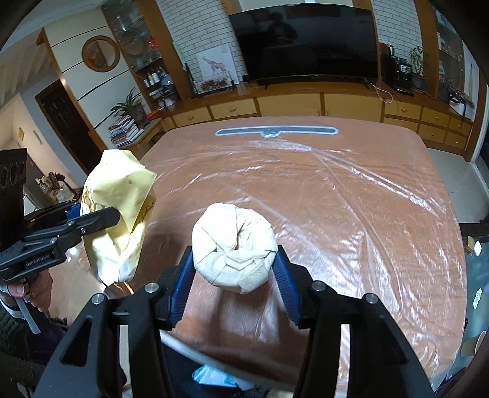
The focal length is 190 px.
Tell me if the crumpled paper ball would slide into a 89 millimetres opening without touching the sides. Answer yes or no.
Yes.

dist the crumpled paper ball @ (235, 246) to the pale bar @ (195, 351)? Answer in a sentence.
The Euclidean distance from the crumpled paper ball to the pale bar measures 124 millimetres.

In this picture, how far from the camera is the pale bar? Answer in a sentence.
The range from the camera to the pale bar is 138 millimetres.

